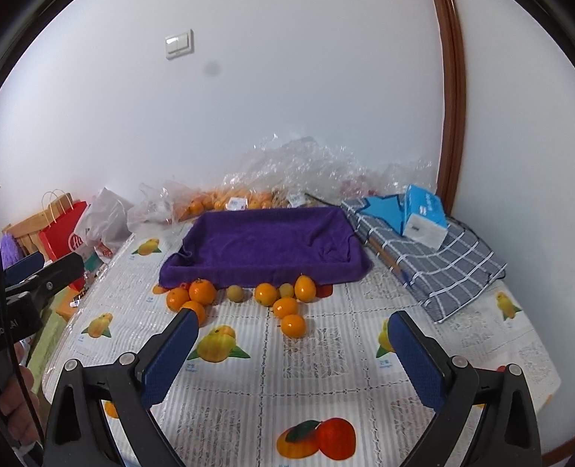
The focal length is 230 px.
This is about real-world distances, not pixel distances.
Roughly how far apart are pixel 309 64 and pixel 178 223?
1.849 feet

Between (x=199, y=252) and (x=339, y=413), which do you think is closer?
(x=339, y=413)

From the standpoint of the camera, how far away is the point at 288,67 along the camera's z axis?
0.506 m

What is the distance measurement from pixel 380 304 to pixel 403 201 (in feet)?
1.045

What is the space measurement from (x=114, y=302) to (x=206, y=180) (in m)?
0.453

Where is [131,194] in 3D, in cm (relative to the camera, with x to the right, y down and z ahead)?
(-56.8, -15.1, 69.3)

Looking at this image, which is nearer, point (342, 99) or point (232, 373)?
point (232, 373)

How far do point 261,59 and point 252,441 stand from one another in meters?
0.765

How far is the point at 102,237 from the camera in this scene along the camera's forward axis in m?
0.573

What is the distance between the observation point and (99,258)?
27.13 inches

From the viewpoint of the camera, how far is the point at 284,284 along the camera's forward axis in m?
0.346

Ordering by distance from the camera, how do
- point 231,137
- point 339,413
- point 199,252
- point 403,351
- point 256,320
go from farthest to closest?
point 231,137 > point 199,252 > point 256,320 > point 339,413 > point 403,351

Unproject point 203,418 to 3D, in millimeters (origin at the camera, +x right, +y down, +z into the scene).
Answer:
(-98, 207, 185)

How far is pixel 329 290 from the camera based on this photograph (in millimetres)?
355

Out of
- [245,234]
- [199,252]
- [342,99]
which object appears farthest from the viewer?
[342,99]

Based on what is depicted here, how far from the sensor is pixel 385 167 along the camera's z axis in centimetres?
62.9

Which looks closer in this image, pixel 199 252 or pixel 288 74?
pixel 199 252

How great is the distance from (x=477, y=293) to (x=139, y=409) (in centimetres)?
43.6

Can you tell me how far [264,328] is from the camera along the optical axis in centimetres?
30.1

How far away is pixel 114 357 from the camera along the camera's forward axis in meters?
0.240

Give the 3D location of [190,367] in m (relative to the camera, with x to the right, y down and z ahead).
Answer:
(-0.128, 0.172, 0.244)

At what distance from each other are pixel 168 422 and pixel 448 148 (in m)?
0.897

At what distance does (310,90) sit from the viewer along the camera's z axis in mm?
540
